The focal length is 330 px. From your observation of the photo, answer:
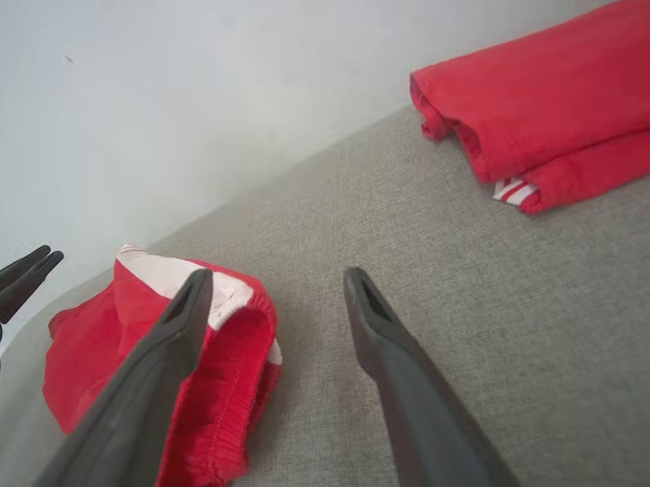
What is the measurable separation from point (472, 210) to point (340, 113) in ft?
1.072

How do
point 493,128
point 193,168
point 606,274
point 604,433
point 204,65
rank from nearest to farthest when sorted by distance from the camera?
point 604,433 → point 606,274 → point 493,128 → point 204,65 → point 193,168

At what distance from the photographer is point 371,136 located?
0.298 meters

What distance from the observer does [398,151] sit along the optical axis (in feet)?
0.864

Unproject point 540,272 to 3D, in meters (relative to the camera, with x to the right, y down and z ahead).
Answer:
(0.093, 0.013, 0.154)

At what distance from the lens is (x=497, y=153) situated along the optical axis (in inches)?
6.72

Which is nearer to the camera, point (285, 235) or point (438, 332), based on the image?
point (438, 332)

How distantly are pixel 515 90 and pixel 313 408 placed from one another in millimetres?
200

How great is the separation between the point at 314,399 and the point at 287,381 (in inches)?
0.76

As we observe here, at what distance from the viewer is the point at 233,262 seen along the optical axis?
0.266m

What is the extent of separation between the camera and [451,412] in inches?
2.63

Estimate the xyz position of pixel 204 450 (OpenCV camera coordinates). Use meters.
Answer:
(-0.051, 0.088, 0.135)

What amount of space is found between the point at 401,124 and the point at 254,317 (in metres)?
0.218

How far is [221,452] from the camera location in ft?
0.444

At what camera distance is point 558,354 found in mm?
132

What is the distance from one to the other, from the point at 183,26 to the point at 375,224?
14.45 inches

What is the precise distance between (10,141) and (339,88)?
52.2 cm

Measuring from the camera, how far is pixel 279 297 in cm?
21.6

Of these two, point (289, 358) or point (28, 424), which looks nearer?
point (289, 358)

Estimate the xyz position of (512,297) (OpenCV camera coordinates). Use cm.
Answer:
(8.0, 2.4, 15.3)

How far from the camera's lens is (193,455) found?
0.133 metres

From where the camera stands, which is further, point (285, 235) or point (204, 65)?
point (204, 65)

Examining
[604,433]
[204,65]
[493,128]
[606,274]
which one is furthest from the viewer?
[204,65]
